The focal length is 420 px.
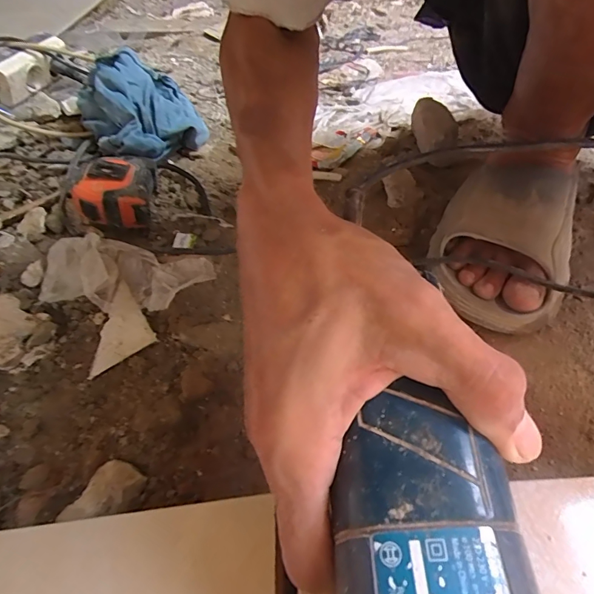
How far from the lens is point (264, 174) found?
183 mm

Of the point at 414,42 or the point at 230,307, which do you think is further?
the point at 414,42

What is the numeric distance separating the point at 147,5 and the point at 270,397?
4.371 ft

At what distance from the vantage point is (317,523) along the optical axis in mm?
144

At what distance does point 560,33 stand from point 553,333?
23.8 cm

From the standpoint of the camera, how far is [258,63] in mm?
276

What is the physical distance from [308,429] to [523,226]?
0.32 metres

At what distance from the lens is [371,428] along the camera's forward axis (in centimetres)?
14.5

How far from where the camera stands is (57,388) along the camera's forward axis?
342mm

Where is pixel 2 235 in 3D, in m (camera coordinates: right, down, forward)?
(-0.314, -0.065, 0.453)

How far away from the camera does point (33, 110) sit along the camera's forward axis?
649 mm

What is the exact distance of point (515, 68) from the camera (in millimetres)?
343

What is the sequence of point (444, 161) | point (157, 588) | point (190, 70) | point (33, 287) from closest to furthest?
point (157, 588) < point (33, 287) < point (444, 161) < point (190, 70)

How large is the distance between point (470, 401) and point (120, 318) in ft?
1.03

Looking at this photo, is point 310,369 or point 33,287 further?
point 33,287

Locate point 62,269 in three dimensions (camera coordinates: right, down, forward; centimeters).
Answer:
(-22.3, -2.7, 40.4)

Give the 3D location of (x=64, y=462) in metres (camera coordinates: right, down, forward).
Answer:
(-0.172, 0.122, 0.315)

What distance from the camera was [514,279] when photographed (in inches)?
14.43

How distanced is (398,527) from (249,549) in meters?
0.10

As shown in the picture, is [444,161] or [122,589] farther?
[444,161]

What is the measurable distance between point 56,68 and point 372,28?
66.0 cm

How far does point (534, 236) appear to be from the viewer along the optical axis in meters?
0.37

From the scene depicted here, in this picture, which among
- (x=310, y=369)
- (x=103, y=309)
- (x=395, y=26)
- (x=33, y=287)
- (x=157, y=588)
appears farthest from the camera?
(x=395, y=26)
